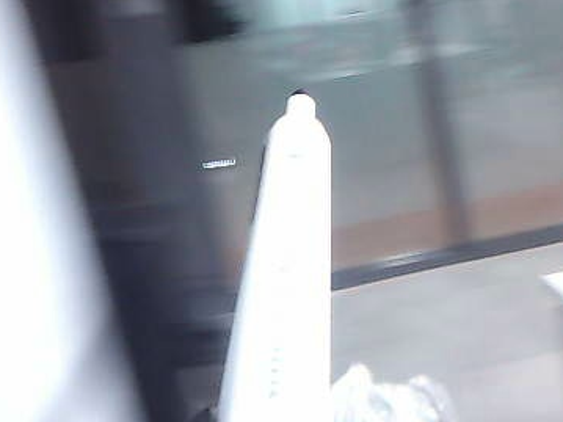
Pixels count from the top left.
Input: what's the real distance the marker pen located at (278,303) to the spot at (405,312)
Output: Around 274.3 cm
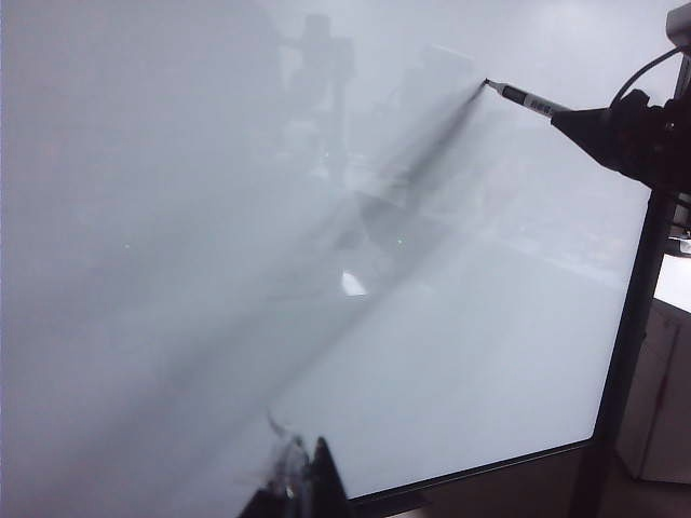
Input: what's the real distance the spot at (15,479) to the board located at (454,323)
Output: Around 47.9 cm
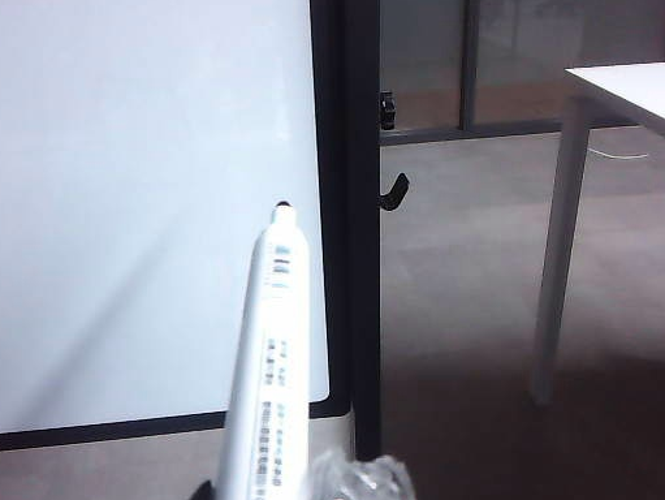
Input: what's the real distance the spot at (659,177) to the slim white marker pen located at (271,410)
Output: Around 307.6 cm
